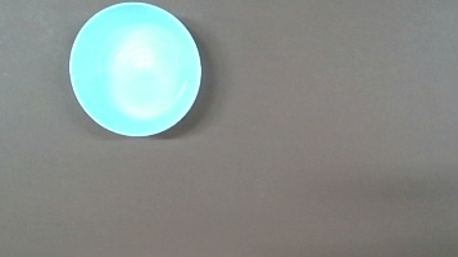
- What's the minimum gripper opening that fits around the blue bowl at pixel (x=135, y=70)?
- 123 mm
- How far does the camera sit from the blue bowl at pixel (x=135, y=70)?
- 488 mm
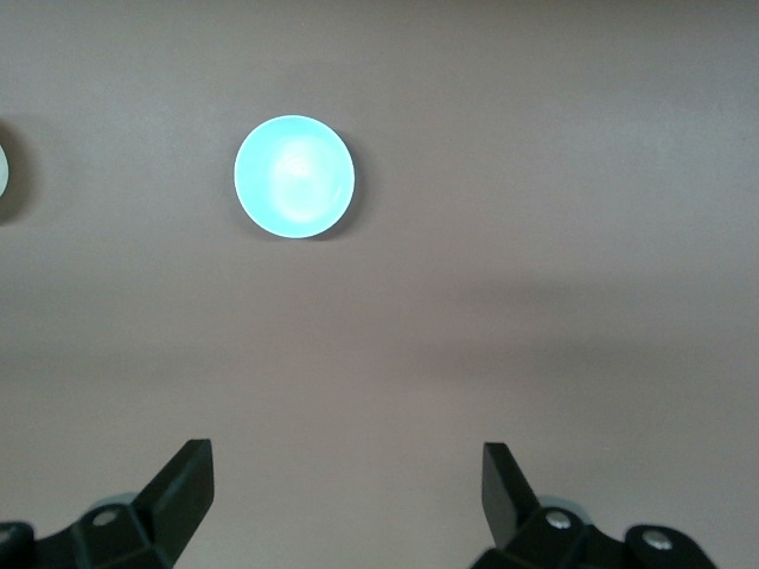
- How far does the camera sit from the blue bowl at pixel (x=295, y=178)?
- 493 mm
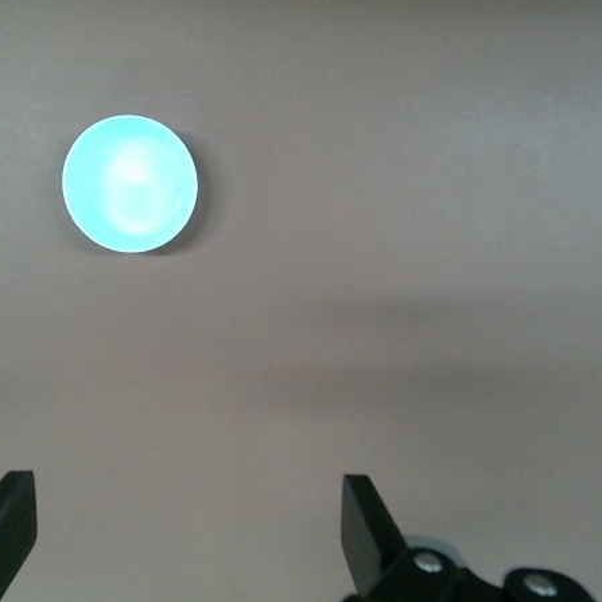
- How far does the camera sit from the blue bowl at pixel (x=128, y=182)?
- 497 mm
